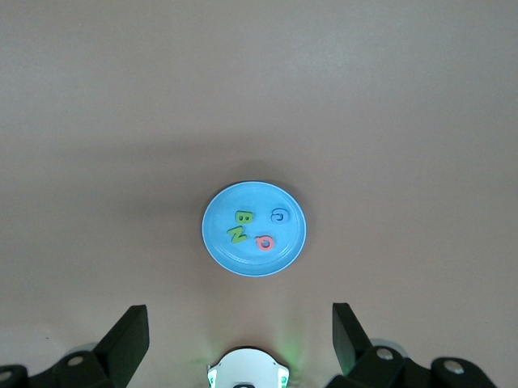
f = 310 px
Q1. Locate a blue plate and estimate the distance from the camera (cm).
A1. (259, 202), 59.6 cm

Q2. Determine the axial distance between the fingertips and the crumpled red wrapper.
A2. This photo doesn't show any crumpled red wrapper.

